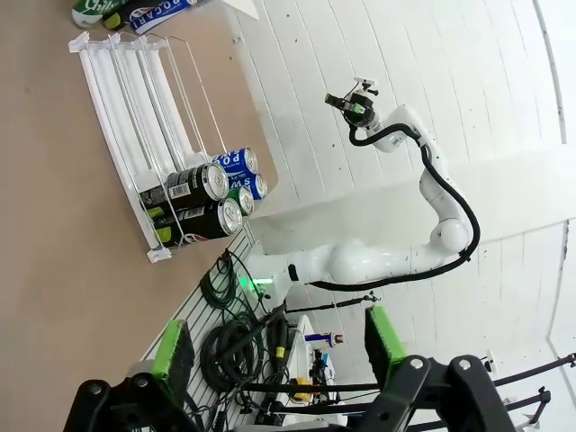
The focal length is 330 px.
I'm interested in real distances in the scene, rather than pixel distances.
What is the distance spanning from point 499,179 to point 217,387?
2009 millimetres

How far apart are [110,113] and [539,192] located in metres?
2.384

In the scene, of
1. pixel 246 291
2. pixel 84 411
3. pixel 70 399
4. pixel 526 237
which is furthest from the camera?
pixel 526 237

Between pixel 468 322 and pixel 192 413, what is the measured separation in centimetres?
240.7

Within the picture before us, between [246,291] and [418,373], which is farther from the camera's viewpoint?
[246,291]

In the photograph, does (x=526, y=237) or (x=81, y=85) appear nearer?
(x=81, y=85)

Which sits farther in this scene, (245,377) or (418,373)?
(245,377)

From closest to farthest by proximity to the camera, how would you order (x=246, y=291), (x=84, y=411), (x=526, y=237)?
(x=84, y=411) < (x=246, y=291) < (x=526, y=237)

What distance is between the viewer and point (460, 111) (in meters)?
1.721

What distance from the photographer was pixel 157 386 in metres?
0.091

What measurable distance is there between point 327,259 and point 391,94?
1267 millimetres

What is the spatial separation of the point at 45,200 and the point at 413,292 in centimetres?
240.7

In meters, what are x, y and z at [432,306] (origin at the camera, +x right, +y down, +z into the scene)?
(1.138, 0.682, 2.309)

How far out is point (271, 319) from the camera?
1.111 meters

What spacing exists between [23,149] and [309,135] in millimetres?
1818

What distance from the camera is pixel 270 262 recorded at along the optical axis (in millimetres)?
1068

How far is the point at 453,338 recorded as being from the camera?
238.8cm

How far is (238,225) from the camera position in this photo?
0.481 m

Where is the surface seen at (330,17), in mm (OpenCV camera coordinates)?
(262, -1182, 1660)

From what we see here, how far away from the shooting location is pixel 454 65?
1618 mm

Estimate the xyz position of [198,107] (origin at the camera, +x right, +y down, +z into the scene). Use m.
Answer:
(-0.202, -0.256, 0.706)

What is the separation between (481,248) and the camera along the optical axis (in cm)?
202.9

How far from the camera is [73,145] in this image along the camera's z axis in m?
0.375
